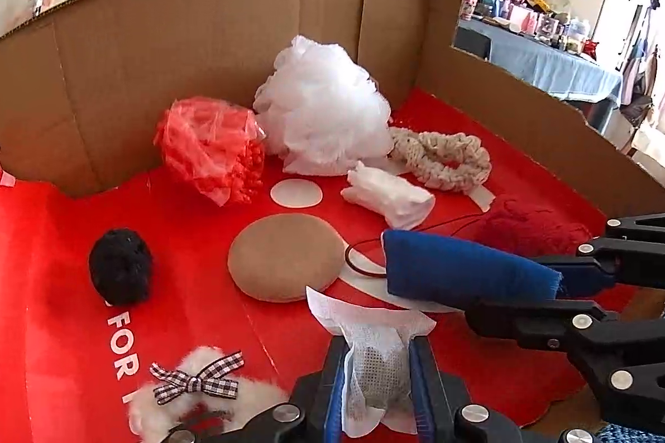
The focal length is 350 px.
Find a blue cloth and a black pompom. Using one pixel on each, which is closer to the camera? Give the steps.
Blue cloth: pixel (429, 267), depth ≈ 14.3 cm
Black pompom: pixel (118, 257), depth ≈ 12.1 cm
Comparison: 12.1 < 14.3
Closer: black pompom
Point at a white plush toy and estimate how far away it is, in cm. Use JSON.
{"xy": [152, 420], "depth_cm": 9.0}
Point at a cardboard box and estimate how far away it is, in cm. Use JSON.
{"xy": [112, 83], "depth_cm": 14.3}
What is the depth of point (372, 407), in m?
0.109
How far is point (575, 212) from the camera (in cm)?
20.5
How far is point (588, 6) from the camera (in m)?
1.240
